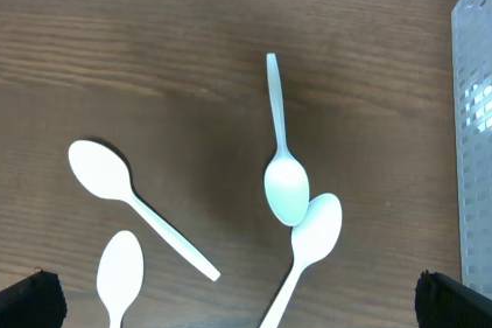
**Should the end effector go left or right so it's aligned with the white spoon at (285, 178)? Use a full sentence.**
The lateral correction needed for the white spoon at (285, 178) is to the right.

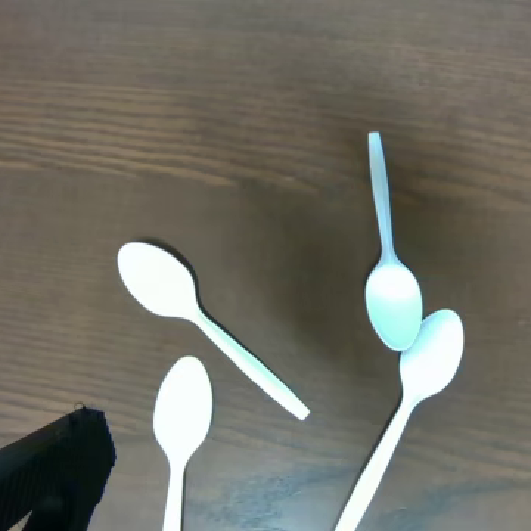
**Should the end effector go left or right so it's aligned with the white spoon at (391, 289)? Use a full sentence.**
The lateral correction needed for the white spoon at (391, 289) is to the right.

